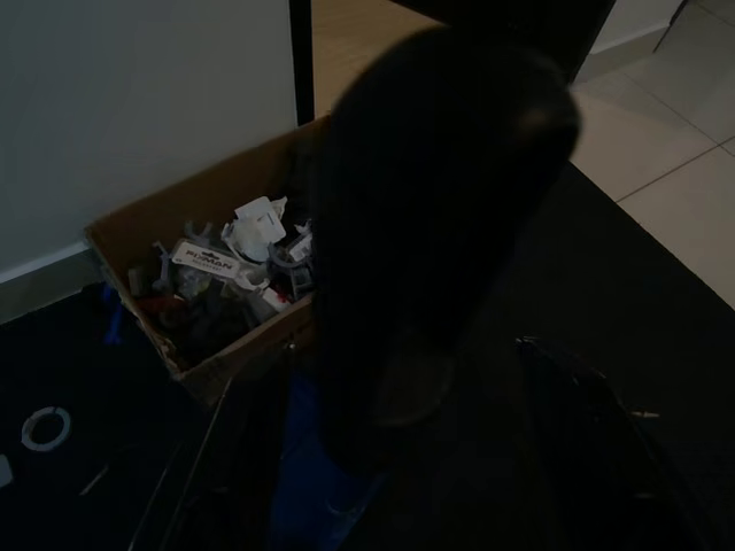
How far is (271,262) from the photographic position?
0.634 metres

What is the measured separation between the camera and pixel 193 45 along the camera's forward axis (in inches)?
20.71

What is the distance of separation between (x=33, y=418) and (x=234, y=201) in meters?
0.380

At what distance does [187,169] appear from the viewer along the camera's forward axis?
642 millimetres

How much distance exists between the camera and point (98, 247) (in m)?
0.567

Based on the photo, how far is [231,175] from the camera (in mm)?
665

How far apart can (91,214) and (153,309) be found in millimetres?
154

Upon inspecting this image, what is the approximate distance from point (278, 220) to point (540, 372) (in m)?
0.591

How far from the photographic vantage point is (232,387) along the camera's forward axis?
85 millimetres

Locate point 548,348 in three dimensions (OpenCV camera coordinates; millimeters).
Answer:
(39, 16, 98)

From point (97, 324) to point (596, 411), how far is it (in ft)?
2.360

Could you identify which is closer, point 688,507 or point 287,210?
point 688,507

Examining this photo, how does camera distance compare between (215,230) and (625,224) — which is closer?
(215,230)

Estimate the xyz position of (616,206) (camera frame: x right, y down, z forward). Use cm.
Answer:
(46.7, -12.3, 86.4)

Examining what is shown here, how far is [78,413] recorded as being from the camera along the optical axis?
23.37 inches

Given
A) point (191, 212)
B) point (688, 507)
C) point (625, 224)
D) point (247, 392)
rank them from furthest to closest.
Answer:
1. point (625, 224)
2. point (191, 212)
3. point (247, 392)
4. point (688, 507)

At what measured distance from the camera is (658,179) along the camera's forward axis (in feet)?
3.187

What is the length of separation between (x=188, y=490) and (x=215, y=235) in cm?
63.5

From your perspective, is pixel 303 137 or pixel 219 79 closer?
pixel 219 79

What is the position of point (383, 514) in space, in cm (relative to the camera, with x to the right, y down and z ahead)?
(2.1, 29.1, 55.8)

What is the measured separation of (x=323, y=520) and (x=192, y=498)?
544 millimetres

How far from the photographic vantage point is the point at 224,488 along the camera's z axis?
0.221ft

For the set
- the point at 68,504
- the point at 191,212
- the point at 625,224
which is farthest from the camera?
the point at 625,224
